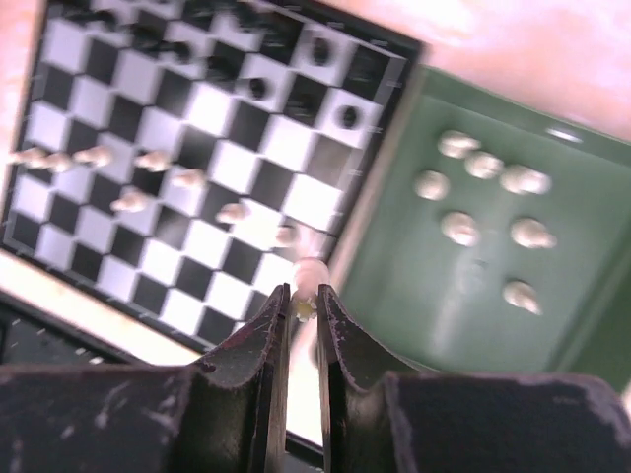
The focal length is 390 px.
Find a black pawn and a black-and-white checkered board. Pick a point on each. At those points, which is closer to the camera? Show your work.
Black pawn: at (320, 48), depth ≈ 25.6 cm
Black-and-white checkered board: at (172, 266), depth ≈ 31.1 cm
Compare the depths: 25.6 < 31.1
Answer: black pawn
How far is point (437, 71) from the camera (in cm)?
20.2
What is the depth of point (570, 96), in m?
0.250
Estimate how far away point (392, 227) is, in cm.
28.6
